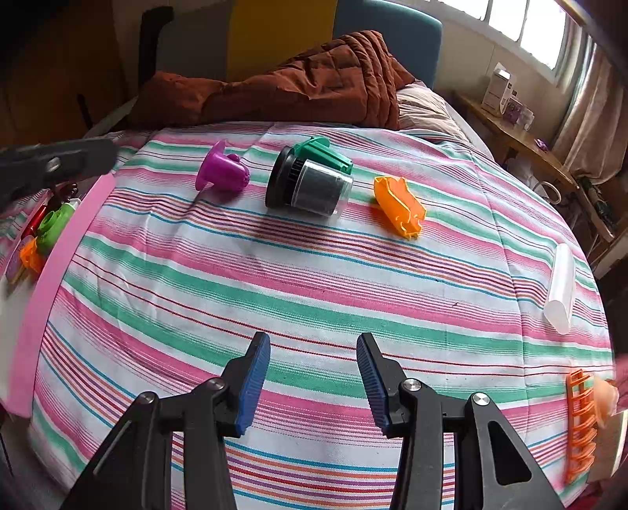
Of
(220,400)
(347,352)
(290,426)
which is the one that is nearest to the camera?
(220,400)

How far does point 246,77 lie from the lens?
2.075 feet

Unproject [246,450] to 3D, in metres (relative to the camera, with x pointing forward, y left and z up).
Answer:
(0.108, 0.038, -0.102)

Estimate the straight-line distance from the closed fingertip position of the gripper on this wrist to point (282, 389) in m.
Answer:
0.038

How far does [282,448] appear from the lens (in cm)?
11.1

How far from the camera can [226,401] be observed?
7.1 cm

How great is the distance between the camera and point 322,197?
0.610 ft

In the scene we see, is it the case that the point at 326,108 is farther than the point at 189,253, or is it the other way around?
the point at 326,108

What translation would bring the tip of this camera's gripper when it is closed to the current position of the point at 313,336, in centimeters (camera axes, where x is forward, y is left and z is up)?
(2.5, 0.1, -0.4)

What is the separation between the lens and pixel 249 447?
0.110m

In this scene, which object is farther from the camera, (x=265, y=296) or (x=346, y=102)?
(x=346, y=102)

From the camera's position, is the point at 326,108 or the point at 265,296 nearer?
the point at 265,296

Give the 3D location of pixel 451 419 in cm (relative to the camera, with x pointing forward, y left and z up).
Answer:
(6.3, -4.8, -5.1)

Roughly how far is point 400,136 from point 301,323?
12.31 inches

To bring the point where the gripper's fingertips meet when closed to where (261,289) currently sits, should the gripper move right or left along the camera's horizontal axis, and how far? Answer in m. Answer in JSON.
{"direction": "left", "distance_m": 0.037}

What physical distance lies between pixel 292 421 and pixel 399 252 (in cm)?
15.6

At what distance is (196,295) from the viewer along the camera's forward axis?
0.160m

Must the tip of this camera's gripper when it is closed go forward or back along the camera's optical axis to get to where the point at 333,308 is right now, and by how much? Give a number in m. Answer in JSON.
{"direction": "forward", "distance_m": 0.037}

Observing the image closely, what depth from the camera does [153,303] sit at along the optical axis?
0.152 metres

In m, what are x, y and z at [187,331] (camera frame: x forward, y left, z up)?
(0.145, 0.085, -0.039)

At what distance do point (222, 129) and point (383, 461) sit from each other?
419 millimetres

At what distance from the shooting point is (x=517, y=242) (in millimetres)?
227

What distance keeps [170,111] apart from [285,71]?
202 millimetres

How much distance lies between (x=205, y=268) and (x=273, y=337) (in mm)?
77

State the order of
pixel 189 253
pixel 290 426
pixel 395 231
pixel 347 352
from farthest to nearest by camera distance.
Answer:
pixel 395 231, pixel 189 253, pixel 347 352, pixel 290 426

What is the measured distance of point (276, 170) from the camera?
0.566 ft

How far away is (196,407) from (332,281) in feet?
0.434
